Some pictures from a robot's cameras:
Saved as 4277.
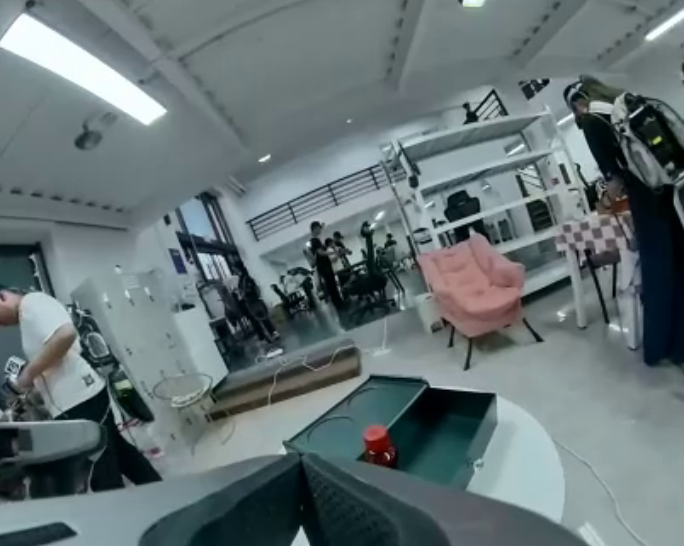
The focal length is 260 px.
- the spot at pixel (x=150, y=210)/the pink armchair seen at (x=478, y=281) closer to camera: the pink armchair seen at (x=478, y=281)
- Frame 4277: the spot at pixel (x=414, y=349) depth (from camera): 2.5 metres
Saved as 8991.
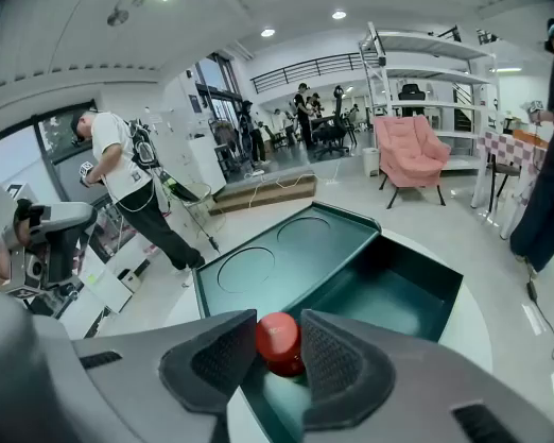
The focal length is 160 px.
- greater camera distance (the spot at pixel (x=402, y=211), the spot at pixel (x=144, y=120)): the spot at pixel (x=144, y=120)
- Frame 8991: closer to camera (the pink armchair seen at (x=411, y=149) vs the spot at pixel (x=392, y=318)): the spot at pixel (x=392, y=318)
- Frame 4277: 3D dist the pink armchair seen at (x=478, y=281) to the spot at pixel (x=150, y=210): 3.9 metres
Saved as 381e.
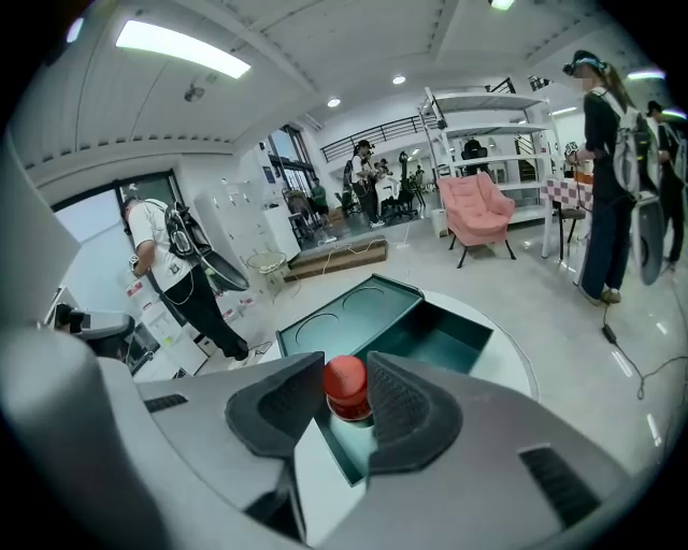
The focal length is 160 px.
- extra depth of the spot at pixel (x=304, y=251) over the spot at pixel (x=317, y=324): 3.1 metres
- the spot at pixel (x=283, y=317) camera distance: 1.9 metres
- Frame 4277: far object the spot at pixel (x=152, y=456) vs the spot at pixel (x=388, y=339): the spot at pixel (x=388, y=339)
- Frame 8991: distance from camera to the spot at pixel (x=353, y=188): 2.0 metres
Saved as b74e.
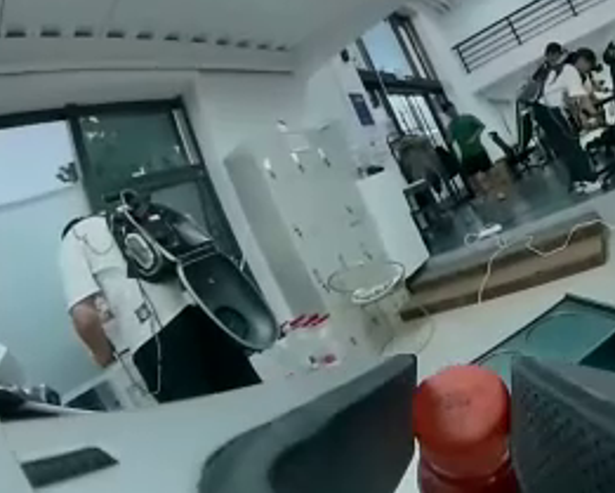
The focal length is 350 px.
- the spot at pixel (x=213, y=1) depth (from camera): 2.6 metres
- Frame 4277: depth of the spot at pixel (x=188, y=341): 2.7 metres
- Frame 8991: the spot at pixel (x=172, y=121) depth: 2.1 metres
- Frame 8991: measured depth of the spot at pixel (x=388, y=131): 1.4 metres
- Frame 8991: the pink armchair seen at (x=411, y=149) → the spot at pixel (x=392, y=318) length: 2.0 metres
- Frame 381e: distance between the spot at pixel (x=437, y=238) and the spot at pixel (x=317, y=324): 2.6 metres
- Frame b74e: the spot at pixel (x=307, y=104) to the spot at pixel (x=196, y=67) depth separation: 0.9 metres
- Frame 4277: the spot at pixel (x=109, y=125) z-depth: 1.6 metres
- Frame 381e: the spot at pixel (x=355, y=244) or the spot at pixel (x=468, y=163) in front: the spot at pixel (x=468, y=163)
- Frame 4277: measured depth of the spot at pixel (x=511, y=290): 1.8 metres
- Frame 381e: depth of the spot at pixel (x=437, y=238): 2.3 metres
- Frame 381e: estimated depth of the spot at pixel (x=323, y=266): 2.6 metres
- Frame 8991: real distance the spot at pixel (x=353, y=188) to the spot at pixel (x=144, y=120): 3.0 metres
